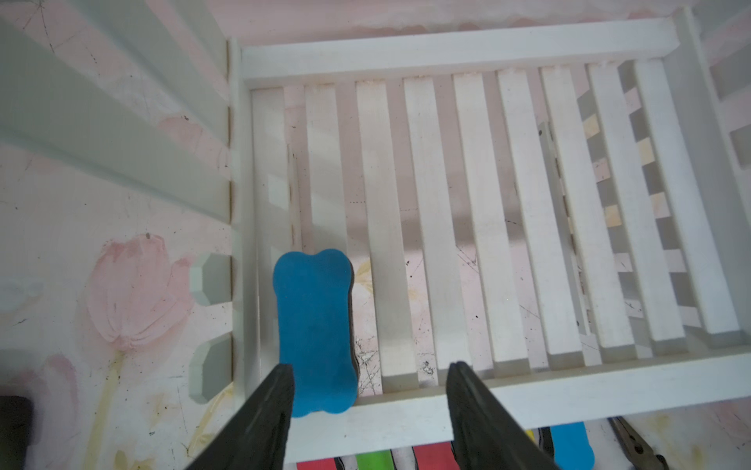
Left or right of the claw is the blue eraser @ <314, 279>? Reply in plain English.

The lateral correction needed for the blue eraser @ <314, 279> is to the left.

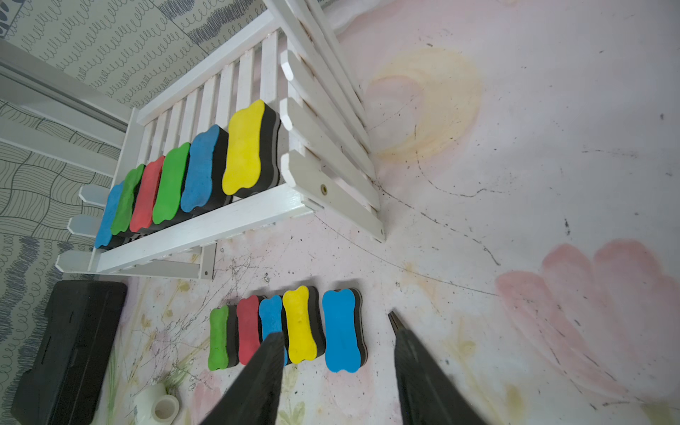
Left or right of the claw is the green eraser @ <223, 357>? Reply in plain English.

The lateral correction needed for the green eraser @ <223, 357> is to the left.

